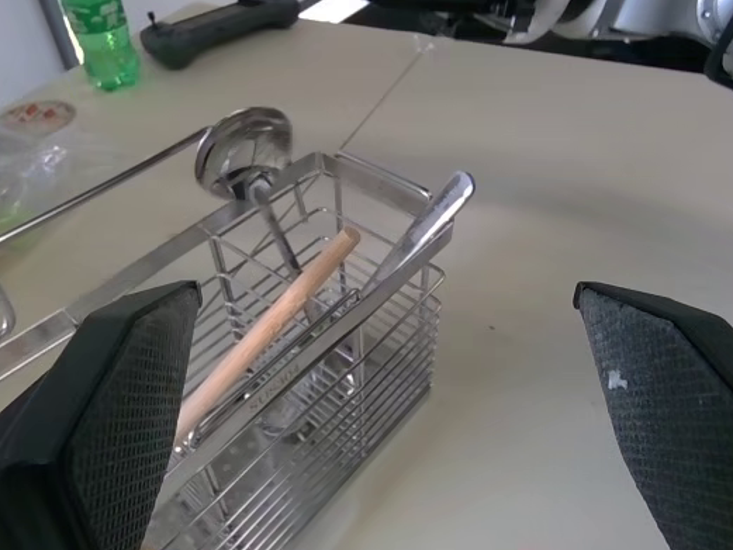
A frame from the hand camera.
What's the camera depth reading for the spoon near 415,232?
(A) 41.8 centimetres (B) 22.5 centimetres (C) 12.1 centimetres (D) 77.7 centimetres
B
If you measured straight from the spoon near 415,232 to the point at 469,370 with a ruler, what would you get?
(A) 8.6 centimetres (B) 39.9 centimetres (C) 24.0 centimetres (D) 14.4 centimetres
D
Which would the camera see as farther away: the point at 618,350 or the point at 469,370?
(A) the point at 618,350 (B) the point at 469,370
B
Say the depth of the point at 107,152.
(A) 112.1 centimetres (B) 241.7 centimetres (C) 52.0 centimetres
C
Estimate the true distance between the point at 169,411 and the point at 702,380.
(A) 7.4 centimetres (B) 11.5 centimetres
A
